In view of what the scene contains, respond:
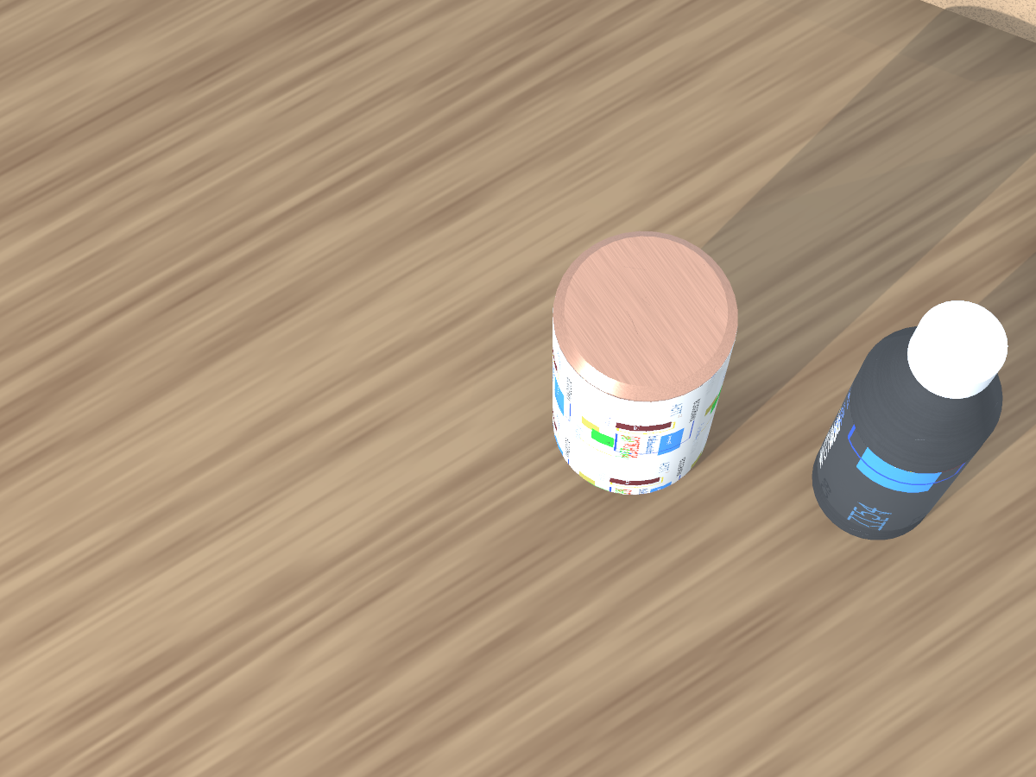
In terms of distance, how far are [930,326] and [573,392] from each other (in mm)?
131

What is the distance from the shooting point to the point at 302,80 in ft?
2.43

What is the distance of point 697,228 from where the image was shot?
71.0 centimetres

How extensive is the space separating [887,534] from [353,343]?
0.790 ft

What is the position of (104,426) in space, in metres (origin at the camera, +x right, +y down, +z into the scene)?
(-0.178, 0.016, 0.683)

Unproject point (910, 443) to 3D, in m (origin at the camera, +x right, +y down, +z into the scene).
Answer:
(0.137, 0.019, 0.555)

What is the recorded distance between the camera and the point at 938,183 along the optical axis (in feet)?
2.35

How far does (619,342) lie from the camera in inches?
22.06

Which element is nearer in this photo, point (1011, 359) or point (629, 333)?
point (629, 333)

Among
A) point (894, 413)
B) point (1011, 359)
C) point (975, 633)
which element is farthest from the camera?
point (1011, 359)

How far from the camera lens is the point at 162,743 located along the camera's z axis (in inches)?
25.01

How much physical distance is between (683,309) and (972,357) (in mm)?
102

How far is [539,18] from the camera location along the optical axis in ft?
2.46

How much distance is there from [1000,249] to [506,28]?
0.25 m

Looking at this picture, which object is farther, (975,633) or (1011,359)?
(1011,359)

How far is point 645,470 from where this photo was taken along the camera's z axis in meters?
0.63

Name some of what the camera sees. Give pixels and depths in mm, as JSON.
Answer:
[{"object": "bottle", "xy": [912, 421], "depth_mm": 548}]

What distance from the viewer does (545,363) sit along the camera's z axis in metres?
0.69
